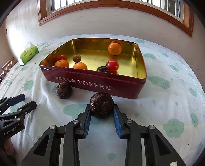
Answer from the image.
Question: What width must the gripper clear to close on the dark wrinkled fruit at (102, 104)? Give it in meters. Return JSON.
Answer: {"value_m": 0.033}

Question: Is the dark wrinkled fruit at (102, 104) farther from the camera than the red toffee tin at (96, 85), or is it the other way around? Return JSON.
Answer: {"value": "red toffee tin"}

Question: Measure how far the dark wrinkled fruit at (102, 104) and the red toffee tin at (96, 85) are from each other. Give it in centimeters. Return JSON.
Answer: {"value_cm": 4.0}

